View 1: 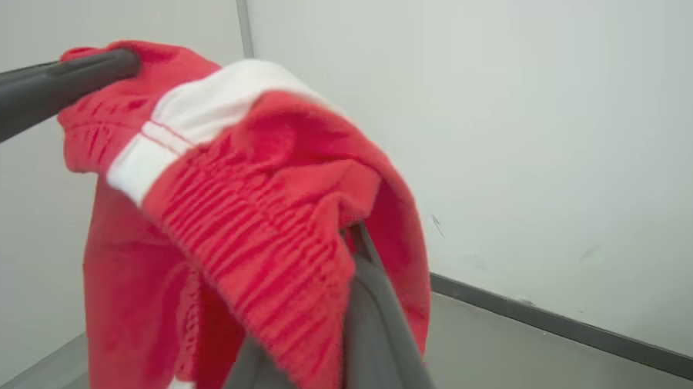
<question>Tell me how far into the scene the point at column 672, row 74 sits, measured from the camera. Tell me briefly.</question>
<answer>Around 54.8cm.</answer>
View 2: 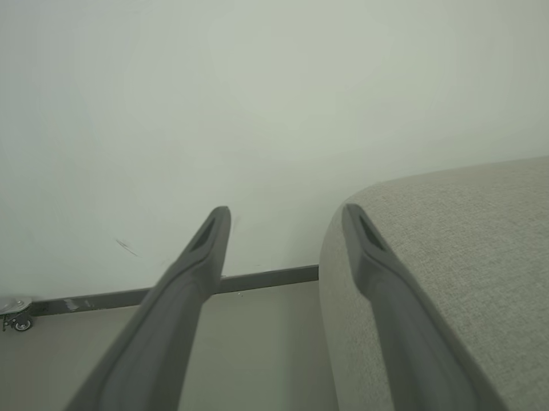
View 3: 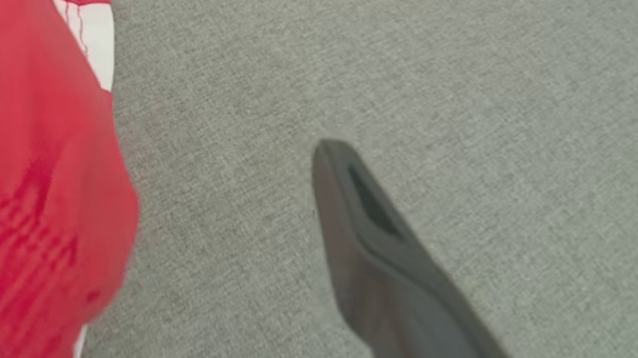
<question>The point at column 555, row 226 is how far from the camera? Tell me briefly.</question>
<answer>Estimated at 22.8cm.</answer>
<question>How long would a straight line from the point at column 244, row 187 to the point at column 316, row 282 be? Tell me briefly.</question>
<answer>Just about 3.8cm.</answer>
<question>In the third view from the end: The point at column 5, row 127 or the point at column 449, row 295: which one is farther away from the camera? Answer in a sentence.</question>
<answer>The point at column 449, row 295 sits farther back.</answer>
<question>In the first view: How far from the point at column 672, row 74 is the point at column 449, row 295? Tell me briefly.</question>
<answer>Approximately 55.6cm.</answer>
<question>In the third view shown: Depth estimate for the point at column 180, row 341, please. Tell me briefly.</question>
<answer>Close to 16.8cm.</answer>
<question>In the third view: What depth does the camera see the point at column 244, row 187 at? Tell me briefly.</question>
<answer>Around 19.8cm.</answer>
